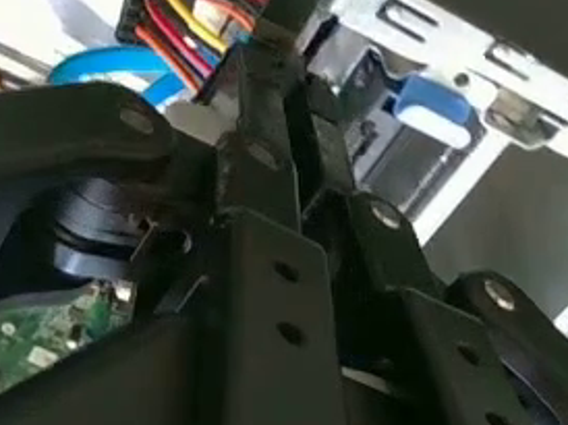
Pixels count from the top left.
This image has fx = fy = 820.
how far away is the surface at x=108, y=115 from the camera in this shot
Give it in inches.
Approximately 4.4 in.
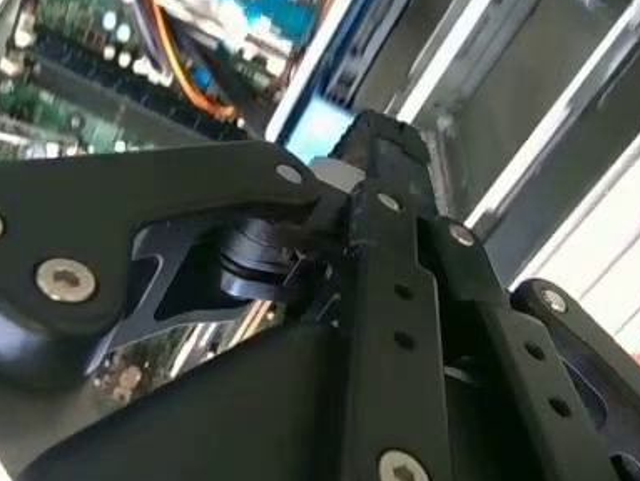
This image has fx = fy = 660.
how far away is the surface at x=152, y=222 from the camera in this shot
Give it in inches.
Approximately 3.6 in.
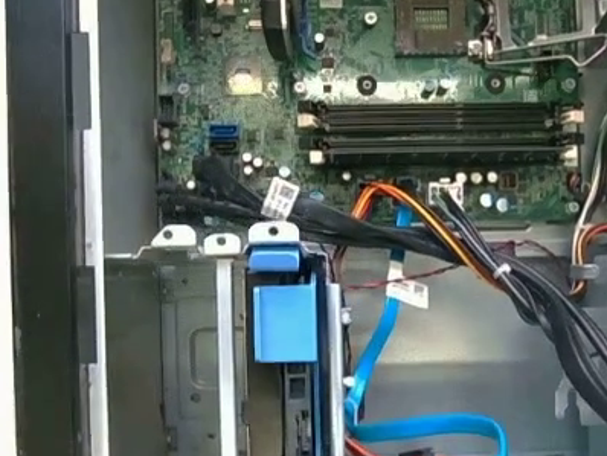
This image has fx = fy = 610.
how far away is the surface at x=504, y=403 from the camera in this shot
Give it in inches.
Approximately 13.9 in.
